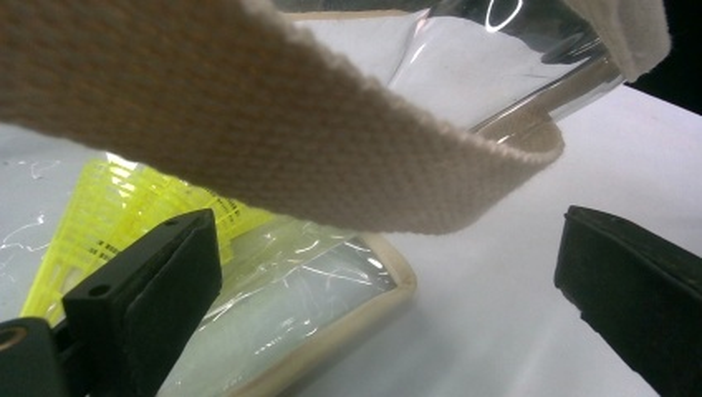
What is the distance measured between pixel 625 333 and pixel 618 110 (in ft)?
1.537

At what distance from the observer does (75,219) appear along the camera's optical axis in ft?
0.383

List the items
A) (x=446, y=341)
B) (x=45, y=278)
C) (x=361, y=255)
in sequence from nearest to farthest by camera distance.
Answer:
(x=45, y=278) → (x=446, y=341) → (x=361, y=255)

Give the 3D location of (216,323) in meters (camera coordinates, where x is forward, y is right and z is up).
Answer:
(0.146, -0.055, -0.052)

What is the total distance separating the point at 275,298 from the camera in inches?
6.29

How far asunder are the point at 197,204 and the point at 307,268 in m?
0.059

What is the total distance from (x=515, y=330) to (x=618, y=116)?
0.366 metres

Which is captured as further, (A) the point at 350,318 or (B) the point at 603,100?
(B) the point at 603,100

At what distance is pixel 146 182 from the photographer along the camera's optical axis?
136 mm

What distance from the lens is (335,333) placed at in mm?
144

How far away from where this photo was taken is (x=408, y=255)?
0.644 feet

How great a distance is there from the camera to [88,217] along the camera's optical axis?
11.9cm

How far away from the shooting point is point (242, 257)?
172mm

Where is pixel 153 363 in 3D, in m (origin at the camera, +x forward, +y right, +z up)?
(0.062, -0.034, -0.029)

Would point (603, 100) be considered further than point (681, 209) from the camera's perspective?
Yes

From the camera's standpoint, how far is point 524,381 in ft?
0.503

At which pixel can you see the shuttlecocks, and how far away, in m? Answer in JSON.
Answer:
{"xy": [90, 217], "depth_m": 0.119}

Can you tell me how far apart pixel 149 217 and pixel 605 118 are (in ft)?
1.506
